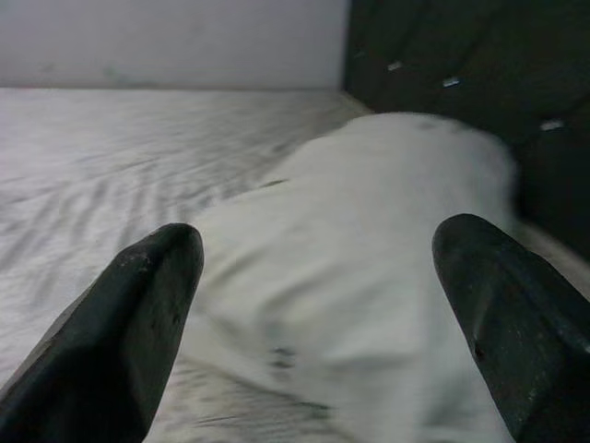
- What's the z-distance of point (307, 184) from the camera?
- 38.4 cm
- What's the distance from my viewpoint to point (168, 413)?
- 32.3 cm
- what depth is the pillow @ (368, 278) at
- 29.0 cm
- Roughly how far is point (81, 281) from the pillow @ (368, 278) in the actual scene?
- 36.2 cm
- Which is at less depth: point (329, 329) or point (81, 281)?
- point (329, 329)
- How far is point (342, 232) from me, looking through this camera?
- 32.0 cm
